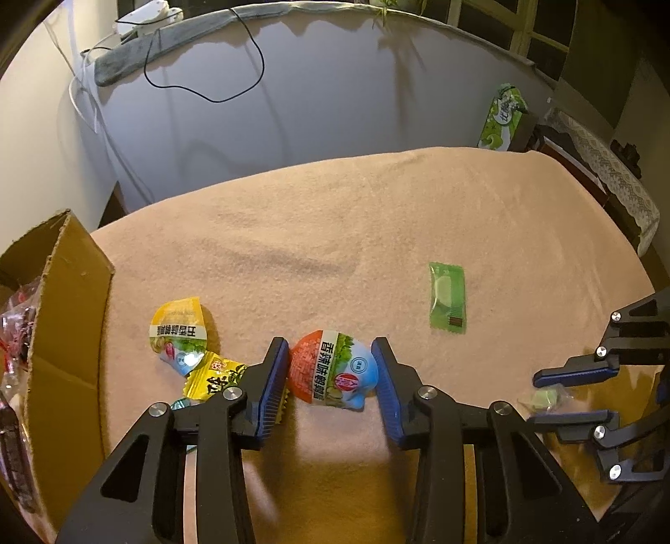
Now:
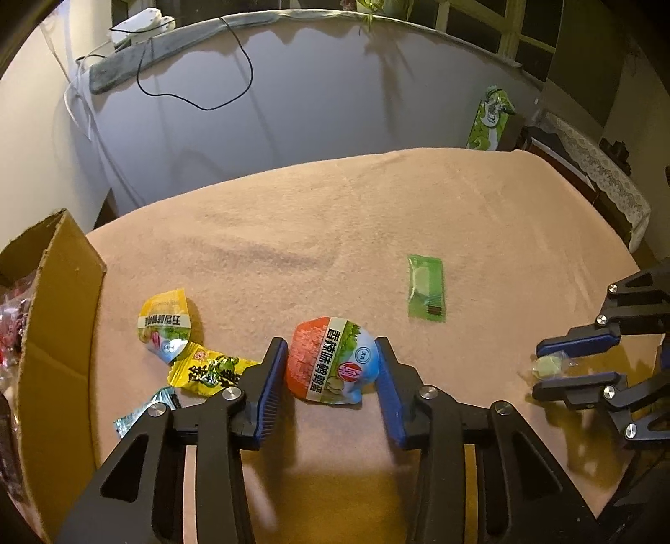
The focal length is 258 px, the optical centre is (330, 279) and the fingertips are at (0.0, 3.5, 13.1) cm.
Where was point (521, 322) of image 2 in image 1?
[536, 334]
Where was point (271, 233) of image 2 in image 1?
[288, 236]
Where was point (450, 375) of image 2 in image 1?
[468, 388]
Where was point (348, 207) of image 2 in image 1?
[368, 210]
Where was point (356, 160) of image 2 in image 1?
[374, 159]
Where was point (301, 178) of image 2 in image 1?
[318, 176]
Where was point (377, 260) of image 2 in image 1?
[399, 268]
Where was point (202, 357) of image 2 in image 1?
[220, 368]
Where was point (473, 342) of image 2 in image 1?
[491, 354]
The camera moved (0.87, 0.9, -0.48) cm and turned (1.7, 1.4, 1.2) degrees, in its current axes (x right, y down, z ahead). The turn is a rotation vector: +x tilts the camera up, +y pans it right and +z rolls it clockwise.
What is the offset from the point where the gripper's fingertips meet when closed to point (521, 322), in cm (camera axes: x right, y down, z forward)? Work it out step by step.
Match in image 1: (536, 334)
Lens distortion: too large to triangulate
Estimated depth ≈ 13.8 cm
Right of the camera ≈ 12.9 cm
Down from the camera ≈ 2.9 cm
From the fingertips = (right, down, depth) - fingertips = (12.9, 2.9, 13.8) - (0.0, 3.5, 13.1) = (12.9, -0.6, 0.7) cm
Between the fingers? no
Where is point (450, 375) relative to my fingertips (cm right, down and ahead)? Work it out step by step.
Match in image 1: (468, 388)
Lens distortion: too large to triangulate
Estimated depth ≈ 12.0 cm
Right of the camera ≈ 6.4 cm
Down from the camera ≈ 5.1 cm
From the fingertips = (right, down, depth) - fingertips = (6.4, 5.1, 12.0) - (0.0, 3.5, 13.1) = (6.4, 1.6, -1.1) cm
Between the fingers? no
